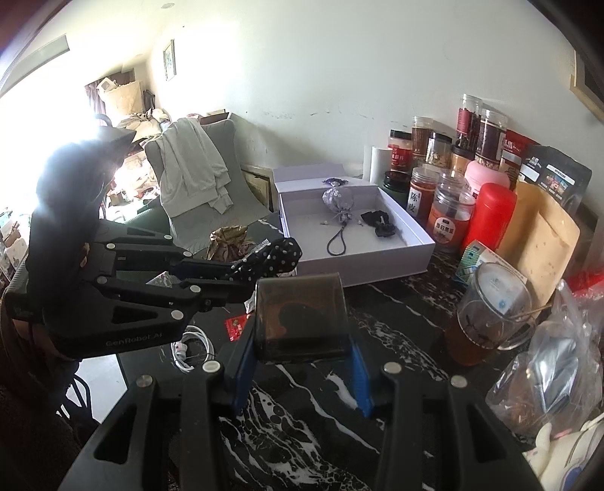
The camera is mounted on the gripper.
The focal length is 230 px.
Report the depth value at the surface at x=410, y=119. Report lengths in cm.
About 49.9 centimetres
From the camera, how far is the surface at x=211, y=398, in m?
About 0.065 metres
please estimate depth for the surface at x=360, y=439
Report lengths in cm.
About 17.7 centimetres
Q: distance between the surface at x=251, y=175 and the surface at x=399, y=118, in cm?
About 82.2 centimetres
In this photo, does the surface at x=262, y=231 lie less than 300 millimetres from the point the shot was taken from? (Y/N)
N
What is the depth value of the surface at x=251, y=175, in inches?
About 44.9 inches
